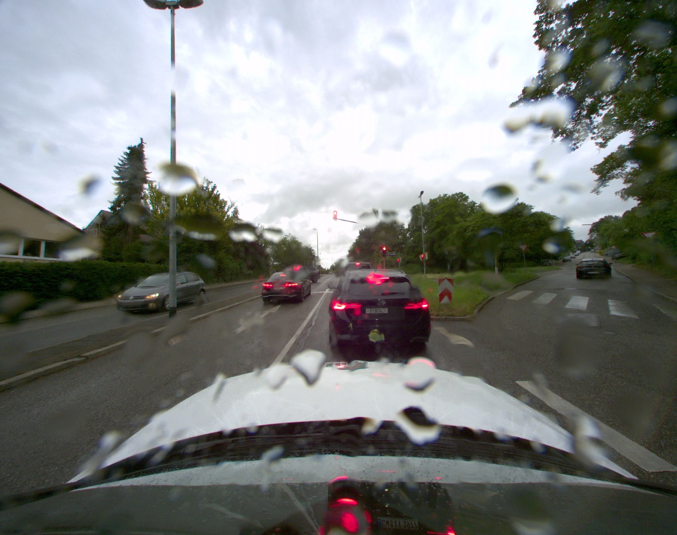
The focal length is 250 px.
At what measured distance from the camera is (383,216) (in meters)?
61.7

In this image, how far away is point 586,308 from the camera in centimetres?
792

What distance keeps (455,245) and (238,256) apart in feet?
101

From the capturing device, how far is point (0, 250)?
17.3m

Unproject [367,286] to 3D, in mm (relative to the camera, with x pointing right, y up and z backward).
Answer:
(415, -353, -4322)

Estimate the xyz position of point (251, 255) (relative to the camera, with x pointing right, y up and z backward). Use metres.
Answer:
(-14.72, 1.61, -40.55)

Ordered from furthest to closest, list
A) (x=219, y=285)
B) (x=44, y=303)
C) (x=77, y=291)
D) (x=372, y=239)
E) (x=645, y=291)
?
1. (x=372, y=239)
2. (x=219, y=285)
3. (x=77, y=291)
4. (x=44, y=303)
5. (x=645, y=291)

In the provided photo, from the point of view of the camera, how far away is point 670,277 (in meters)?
14.5

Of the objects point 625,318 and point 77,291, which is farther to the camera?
point 77,291

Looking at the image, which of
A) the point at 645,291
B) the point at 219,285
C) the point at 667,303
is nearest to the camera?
the point at 667,303

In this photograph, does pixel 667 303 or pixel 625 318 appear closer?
pixel 625 318

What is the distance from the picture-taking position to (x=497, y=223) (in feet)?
55.4

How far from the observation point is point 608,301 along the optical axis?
8.89 metres

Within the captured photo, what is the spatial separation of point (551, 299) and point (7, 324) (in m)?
20.3

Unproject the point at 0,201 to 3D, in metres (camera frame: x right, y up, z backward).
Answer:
(-23.31, 4.31, -17.22)

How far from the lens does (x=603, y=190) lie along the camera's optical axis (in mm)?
21787

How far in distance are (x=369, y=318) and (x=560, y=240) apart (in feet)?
230

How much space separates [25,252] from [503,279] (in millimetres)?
33041

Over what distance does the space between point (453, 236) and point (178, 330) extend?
60.8 ft

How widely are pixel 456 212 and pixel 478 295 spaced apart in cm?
3508

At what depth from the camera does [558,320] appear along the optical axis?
6474 mm

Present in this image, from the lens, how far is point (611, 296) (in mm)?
9968

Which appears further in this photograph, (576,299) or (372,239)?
(372,239)
